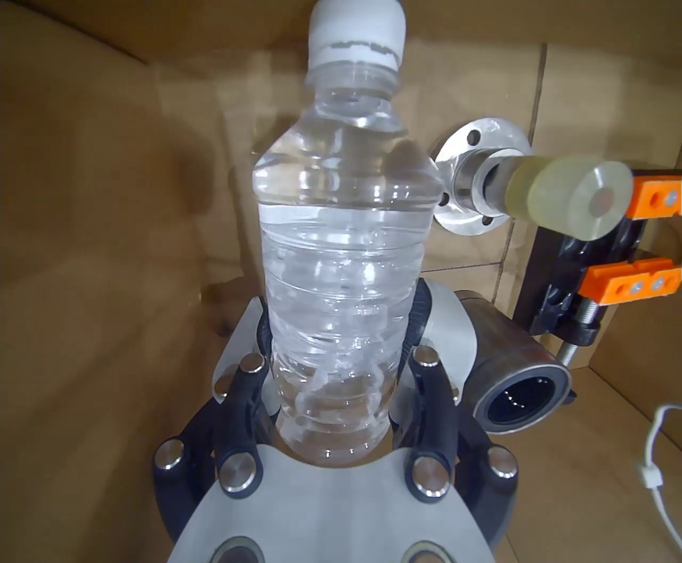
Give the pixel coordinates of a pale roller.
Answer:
(565, 194)

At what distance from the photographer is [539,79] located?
0.121 metres

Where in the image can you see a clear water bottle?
(341,251)

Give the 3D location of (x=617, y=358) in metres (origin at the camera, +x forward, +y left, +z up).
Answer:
(0.201, -0.235, -0.059)

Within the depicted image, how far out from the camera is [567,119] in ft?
0.425

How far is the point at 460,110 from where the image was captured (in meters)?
0.127

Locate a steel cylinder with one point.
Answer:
(511, 374)

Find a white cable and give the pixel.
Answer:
(651, 475)

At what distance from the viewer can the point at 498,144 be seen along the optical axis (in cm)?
13.3

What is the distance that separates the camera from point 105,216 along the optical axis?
0.281 ft

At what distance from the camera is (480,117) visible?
0.421ft

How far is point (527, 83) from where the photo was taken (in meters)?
0.122

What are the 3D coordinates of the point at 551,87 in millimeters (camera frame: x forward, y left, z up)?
(123, -113, 105)

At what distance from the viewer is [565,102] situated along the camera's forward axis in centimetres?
12.6
